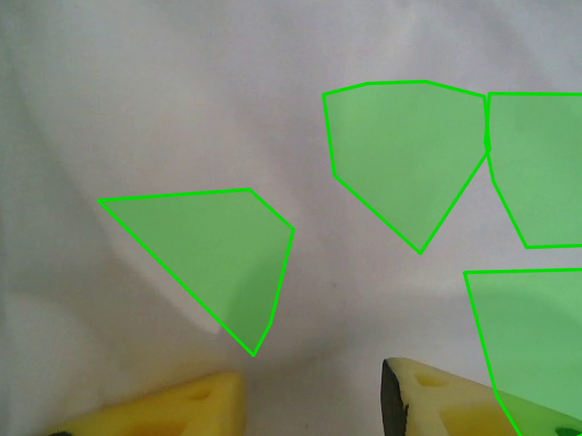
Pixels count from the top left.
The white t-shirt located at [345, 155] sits 5 inches from the camera.
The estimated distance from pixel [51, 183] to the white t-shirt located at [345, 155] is 3 inches.
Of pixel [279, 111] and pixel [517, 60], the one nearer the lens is pixel [279, 111].
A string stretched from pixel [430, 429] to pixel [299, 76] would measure 4 inches.
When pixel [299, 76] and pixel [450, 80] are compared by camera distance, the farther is pixel [450, 80].
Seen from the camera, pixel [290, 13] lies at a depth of 5 inches.
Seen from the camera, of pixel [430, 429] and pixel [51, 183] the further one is pixel [51, 183].
